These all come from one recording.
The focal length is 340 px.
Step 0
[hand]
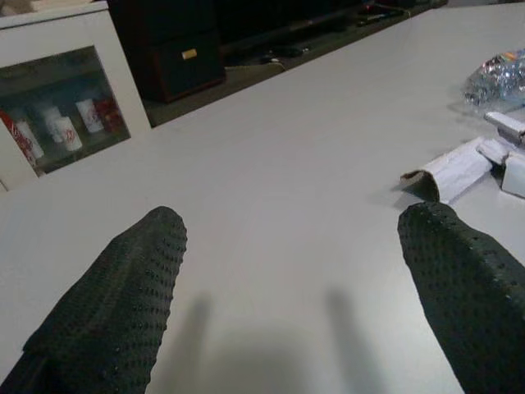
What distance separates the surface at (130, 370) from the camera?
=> It's roughly 64 mm from the lens.
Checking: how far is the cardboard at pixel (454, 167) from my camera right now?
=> It's roughly 247 mm from the lens.
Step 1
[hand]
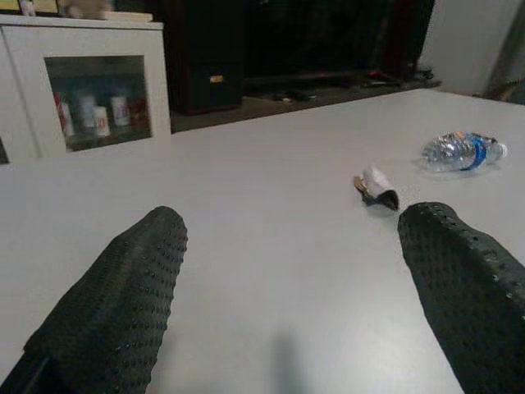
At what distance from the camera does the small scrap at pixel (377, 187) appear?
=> The camera is 390 mm from the small scrap at pixel (377, 187).
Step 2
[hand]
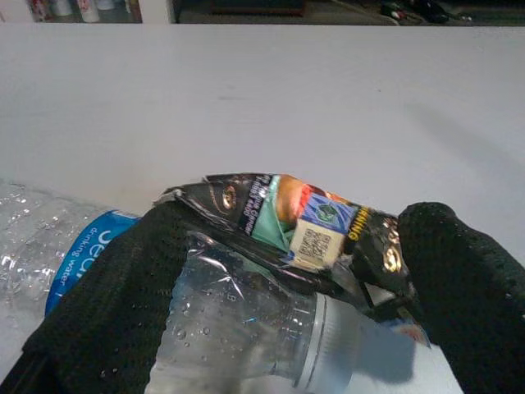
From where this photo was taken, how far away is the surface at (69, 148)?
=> Close to 214 mm.
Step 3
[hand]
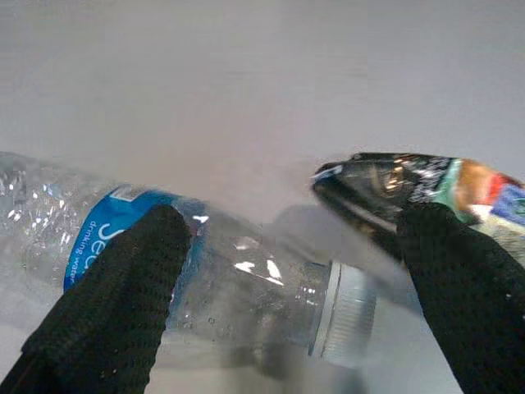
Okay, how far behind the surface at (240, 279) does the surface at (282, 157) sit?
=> About 60 mm.
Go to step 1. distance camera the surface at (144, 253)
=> Depth: 73 mm.
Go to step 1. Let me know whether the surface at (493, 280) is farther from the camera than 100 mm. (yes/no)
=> No
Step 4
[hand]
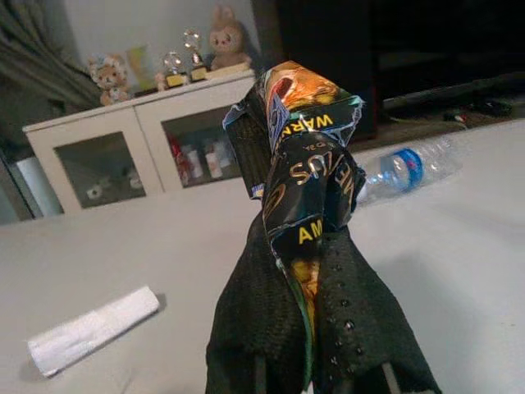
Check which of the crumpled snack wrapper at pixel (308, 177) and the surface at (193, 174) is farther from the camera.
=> Farther: the surface at (193, 174)
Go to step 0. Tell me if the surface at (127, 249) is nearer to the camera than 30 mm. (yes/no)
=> No
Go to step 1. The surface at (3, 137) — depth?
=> I'd estimate 756 mm.
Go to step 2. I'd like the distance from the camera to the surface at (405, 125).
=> That's 248 mm.
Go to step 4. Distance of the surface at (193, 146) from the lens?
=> Estimated at 1011 mm.
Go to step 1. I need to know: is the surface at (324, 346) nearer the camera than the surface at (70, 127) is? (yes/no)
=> Yes
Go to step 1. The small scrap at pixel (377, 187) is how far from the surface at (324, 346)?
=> The distance is about 223 mm.
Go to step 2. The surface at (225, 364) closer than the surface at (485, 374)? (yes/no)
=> No
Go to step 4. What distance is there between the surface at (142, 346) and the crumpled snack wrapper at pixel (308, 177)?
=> Around 241 mm.
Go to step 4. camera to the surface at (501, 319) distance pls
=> It's roughly 213 mm from the lens.
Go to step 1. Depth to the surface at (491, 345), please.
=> The depth is 62 mm.
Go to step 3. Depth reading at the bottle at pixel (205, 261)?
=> I'd estimate 124 mm.
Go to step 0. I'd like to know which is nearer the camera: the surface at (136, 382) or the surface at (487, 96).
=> The surface at (136, 382), it seems.
